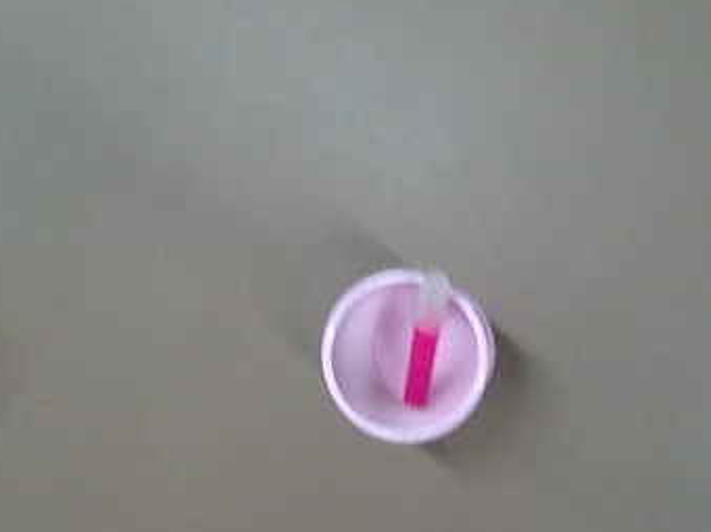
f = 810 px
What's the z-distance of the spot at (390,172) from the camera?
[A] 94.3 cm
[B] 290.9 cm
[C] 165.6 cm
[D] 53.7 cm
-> [D] 53.7 cm
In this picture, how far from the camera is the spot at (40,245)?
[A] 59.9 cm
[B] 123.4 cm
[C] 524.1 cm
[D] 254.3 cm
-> [A] 59.9 cm
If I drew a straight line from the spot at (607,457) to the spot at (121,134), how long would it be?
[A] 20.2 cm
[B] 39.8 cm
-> [B] 39.8 cm
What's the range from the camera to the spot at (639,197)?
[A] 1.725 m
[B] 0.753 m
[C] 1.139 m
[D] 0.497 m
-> [D] 0.497 m
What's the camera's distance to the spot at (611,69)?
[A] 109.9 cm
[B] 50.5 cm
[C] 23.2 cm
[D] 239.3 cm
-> [B] 50.5 cm
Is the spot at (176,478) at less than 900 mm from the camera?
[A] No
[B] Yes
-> [B] Yes
